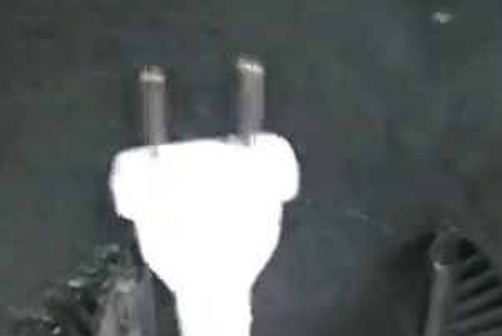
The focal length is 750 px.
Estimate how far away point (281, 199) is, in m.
0.115
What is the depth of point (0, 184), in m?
0.110
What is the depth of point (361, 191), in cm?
11.7
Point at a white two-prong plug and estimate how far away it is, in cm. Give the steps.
Position in the image: (202, 201)
Opposite edges: (110, 186), (278, 235)
Apparent size = √((278 − 110)² + (235 − 186)²) = 175 px
Real size ≈ 2.6 cm
Depth = focal length × real size / apparent size = 750 × 2.6 / 175 = 11.1 cm
